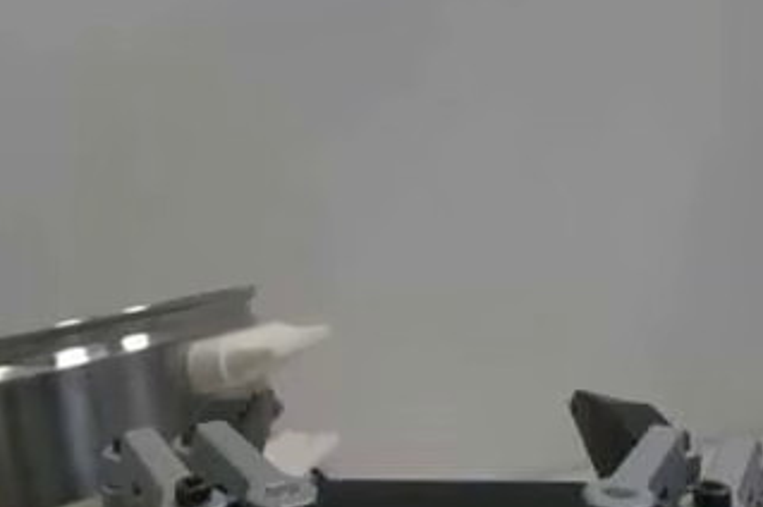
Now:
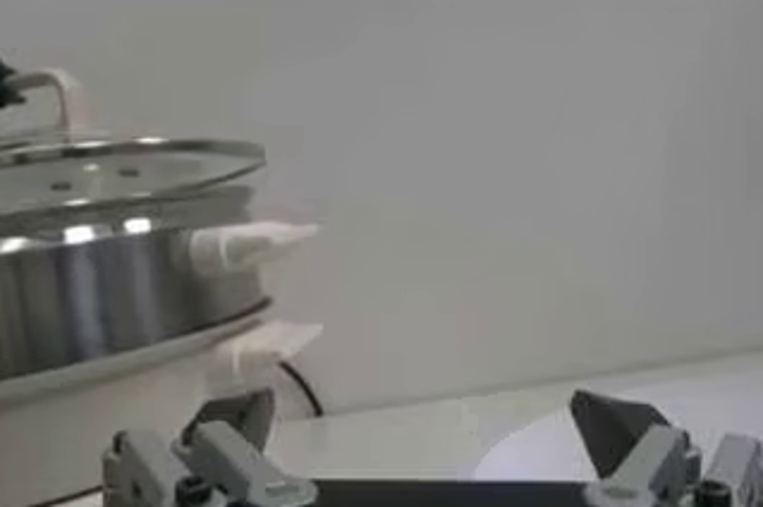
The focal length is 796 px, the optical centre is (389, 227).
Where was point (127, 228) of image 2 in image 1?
[123, 346]
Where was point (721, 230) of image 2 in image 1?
[756, 301]
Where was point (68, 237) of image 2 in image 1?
[58, 362]
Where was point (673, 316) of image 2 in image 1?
[713, 395]
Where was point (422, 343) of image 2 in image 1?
[448, 436]
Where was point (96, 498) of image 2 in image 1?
out of view
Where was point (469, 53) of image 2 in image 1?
[480, 132]
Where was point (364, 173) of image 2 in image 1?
[378, 260]
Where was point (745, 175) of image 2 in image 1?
out of view
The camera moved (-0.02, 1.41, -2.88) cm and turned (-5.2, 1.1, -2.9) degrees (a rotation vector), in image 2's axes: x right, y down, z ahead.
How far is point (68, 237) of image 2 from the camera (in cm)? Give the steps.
Match in image 1: (58, 362)
Lens distortion: small
Without the rotation = (58, 362) rotated by (5.2, -1.1, 2.9) degrees = (39, 272)
Shift in y = 272 - 237 = 35 px
Pixels from centre = 272 - 227 = 45 px
Depth = (focal length * move down - pixels from centre * move ahead) / shift = (796 * 1.41 - 45 * (-2.88)) / 35 = (1122.36 - (-129.6)) / 35 = 1251.96 / 35 = 35.8 cm
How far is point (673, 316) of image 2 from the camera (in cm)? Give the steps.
Match in image 1: (713, 395)
Lens distortion: small
Without the rotation = (713, 395) rotated by (5.2, -1.1, 2.9) degrees = (684, 335)
Shift in y = 335 - 316 = 19 px
Pixels from centre = 335 - 227 = 108 px
Depth = (focal length * move down - pixels from centre * move ahead) / shift = (796 * 1.41 - 108 * (-2.88)) / 19 = (1122.36 - (-311.04)) / 19 = 1433.4 / 19 = 75.4 cm
